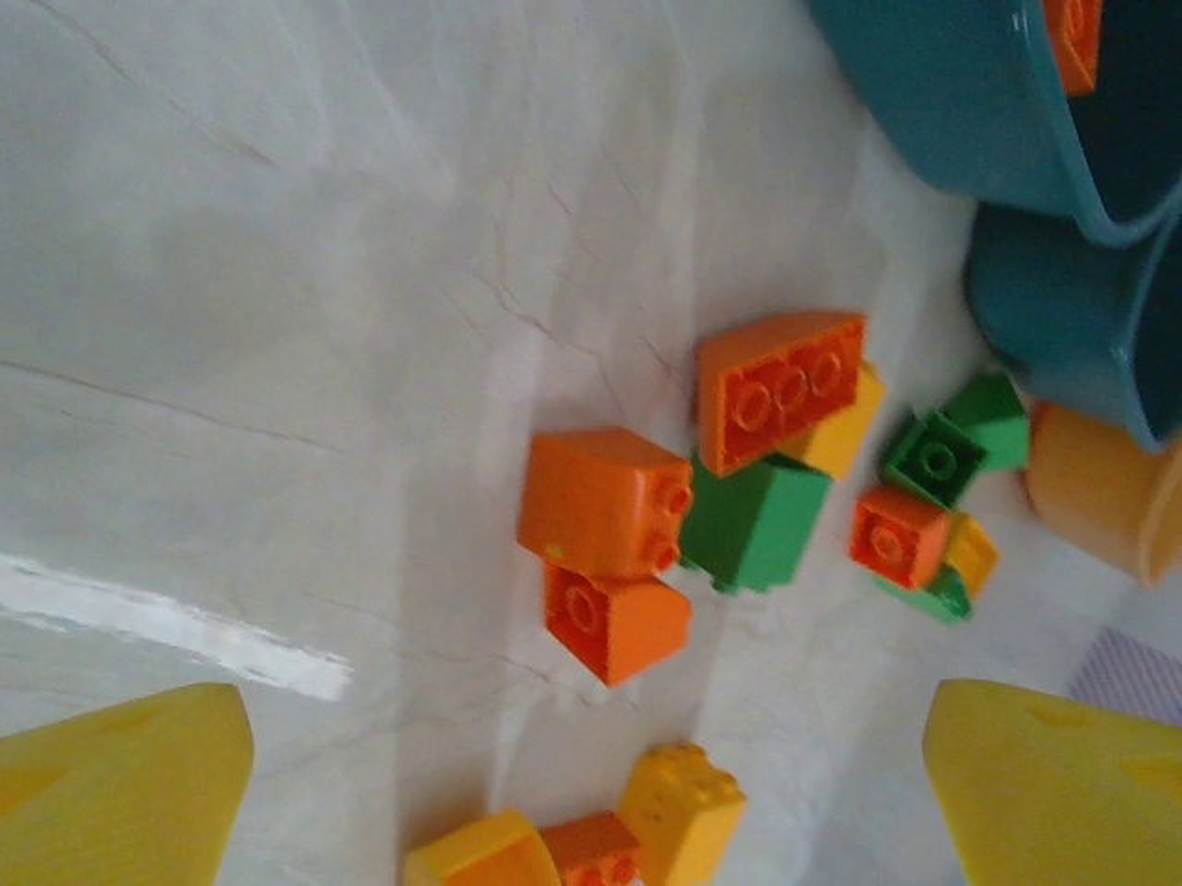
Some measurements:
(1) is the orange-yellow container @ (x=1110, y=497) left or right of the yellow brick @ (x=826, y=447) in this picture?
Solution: right
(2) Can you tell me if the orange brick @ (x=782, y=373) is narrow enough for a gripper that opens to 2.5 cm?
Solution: no
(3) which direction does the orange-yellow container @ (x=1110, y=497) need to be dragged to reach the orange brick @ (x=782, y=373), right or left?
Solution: left
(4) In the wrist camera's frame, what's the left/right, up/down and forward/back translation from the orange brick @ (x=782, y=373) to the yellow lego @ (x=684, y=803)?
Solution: left: 2.1 cm, down: 14.8 cm, forward: 4.7 cm
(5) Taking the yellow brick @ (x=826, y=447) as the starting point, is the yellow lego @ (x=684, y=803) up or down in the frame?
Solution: down
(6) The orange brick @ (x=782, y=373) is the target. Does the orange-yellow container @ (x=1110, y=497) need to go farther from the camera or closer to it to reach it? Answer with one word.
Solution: closer
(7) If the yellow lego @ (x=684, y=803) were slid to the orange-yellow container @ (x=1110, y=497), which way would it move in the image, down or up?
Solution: up
